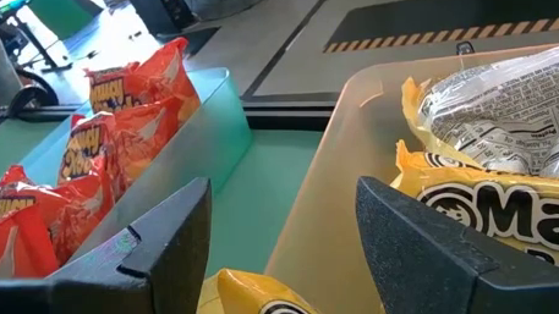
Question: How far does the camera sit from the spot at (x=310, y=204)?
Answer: 19.1 cm

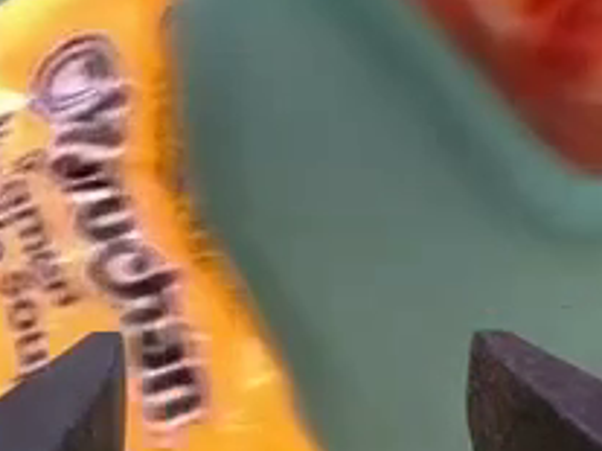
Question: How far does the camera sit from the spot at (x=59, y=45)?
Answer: 20.5 cm

